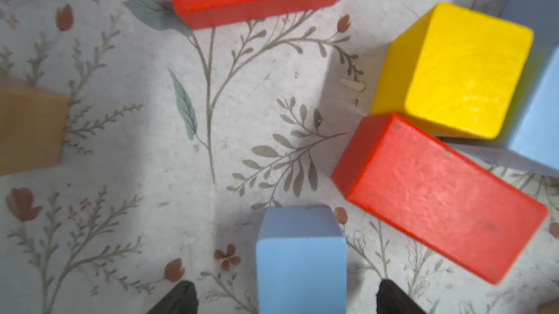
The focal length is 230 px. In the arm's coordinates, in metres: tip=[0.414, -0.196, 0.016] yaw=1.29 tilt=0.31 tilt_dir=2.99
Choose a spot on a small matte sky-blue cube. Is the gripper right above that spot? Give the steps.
Small matte sky-blue cube: at (301, 271)
Going straight down, the gripper lands at: (292, 291)
Error right in the picture ≈ 0.004 m
Error up in the picture ≈ 0.019 m
Picture right, in the arm's axes = (cos(yaw), sin(yaw)) = (cos(1.29), sin(1.29)) = (0.277, 0.961)
Picture up, in the arm's axes = (-sin(yaw), cos(yaw)) = (-0.961, 0.277)
Move = error right · picture right + error up · picture up = 0.004 · (0.277, 0.961) + 0.019 · (-0.961, 0.277) = (-0.017, 0.009) m
Goal = tip + move = (0.414, -0.196) + (-0.017, 0.009) = (0.397, -0.187) m
Distance to move = √((-0.017)² + 0.009²) = 0.019 m
Lined up (within 0.02 m)? 0.019 < 0.02, so yes
